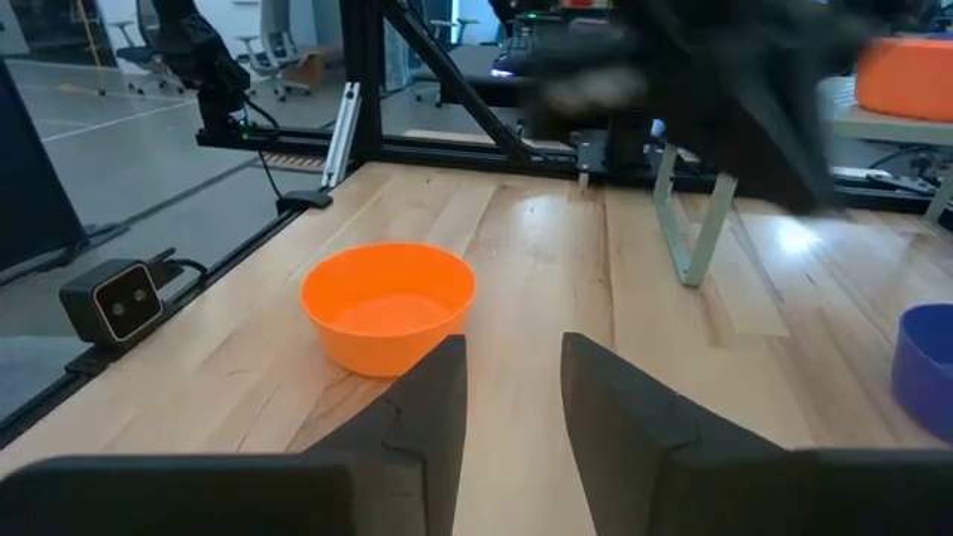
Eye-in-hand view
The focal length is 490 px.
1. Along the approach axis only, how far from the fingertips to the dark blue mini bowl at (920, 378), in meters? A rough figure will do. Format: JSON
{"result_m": 0.15}
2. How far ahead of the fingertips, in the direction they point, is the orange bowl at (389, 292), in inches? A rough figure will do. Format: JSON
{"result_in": 10}
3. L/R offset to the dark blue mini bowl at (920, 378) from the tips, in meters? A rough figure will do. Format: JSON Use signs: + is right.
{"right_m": 0.26}
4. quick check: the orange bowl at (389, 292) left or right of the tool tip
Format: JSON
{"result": "left"}
